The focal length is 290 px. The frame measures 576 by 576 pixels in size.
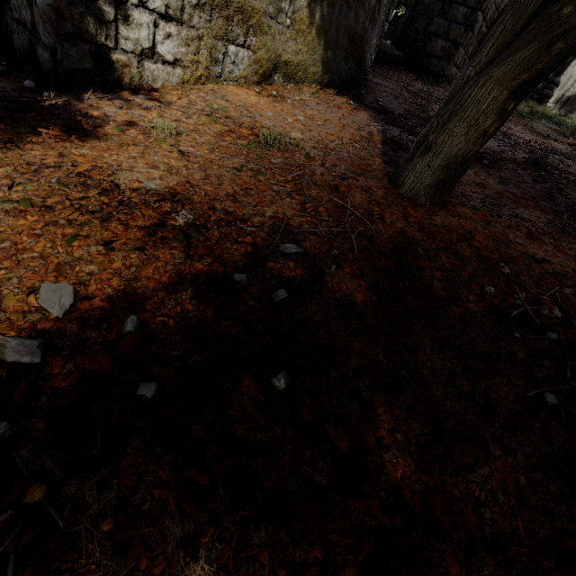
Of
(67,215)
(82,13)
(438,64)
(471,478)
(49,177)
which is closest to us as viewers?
(471,478)

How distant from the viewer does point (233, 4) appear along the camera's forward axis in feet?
11.6

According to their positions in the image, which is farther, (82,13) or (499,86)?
(82,13)

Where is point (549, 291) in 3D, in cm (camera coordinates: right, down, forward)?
(186, 2, 205)

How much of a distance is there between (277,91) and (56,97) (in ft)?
10.2

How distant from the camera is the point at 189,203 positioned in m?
1.76

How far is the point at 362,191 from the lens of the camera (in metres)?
2.52

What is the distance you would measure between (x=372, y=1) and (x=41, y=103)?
574cm

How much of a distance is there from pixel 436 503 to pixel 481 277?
143cm

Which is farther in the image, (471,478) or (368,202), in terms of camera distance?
(368,202)

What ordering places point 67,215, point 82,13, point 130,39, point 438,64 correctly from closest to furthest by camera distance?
point 67,215 → point 82,13 → point 130,39 → point 438,64

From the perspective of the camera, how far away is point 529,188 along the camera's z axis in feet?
12.2

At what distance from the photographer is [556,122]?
9484mm

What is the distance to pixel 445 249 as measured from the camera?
2.14 meters

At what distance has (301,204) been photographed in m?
2.11

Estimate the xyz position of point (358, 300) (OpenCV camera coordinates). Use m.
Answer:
(0.38, 0.07, 1.55)

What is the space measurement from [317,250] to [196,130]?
195cm

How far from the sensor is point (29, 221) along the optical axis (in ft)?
4.60

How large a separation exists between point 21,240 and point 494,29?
333cm

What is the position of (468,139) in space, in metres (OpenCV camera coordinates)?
(1.46, -1.20, 2.33)

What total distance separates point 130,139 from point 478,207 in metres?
3.23

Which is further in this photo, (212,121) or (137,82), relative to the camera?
(137,82)

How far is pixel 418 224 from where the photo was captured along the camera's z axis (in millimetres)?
2322
